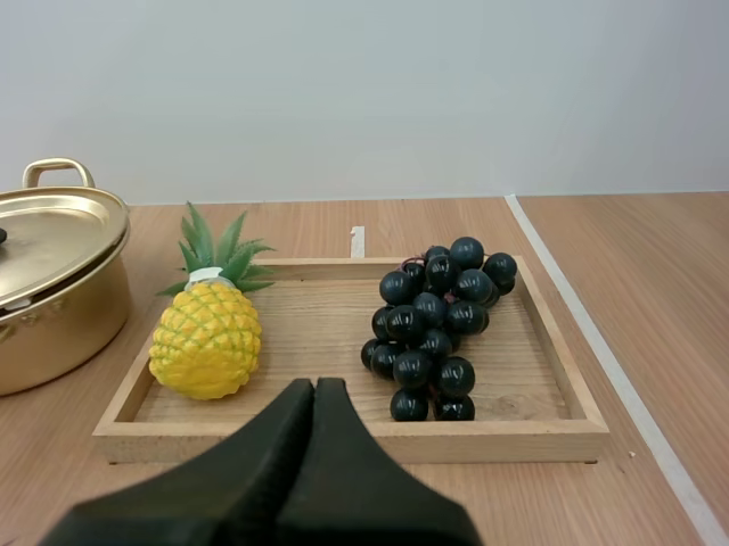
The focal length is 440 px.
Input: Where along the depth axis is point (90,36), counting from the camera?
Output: It's about 38.5 centimetres away.
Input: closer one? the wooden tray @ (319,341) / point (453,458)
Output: Point (453,458) is in front.
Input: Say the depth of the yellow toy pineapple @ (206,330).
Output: About 22.9 centimetres.
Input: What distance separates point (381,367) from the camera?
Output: Point (381,367) sits about 24.5 centimetres away.
